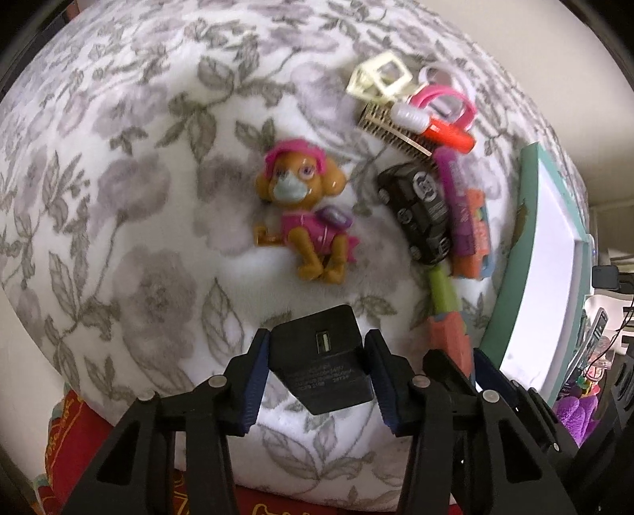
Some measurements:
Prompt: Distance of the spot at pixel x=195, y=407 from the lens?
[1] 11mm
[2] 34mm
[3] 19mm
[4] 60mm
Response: 4

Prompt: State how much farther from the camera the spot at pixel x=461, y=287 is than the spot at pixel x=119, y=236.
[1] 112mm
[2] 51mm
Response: 2

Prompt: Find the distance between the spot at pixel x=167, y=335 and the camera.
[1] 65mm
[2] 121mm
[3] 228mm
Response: 2

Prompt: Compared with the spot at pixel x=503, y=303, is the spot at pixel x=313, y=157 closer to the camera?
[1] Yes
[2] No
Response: 1

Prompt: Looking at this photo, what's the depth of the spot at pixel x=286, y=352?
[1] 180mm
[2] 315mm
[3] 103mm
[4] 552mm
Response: 3

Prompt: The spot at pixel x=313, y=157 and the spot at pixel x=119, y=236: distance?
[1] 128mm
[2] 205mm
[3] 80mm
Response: 1

